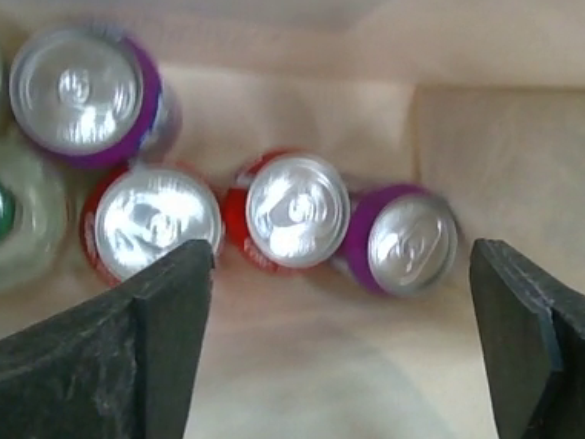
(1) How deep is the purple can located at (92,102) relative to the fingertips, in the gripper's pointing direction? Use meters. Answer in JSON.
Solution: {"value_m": 0.11}
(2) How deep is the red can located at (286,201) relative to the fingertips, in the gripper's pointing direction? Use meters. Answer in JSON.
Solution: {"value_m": 0.10}
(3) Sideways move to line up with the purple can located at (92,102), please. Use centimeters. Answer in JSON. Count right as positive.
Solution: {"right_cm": -11}
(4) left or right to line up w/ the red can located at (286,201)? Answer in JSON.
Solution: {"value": "left"}
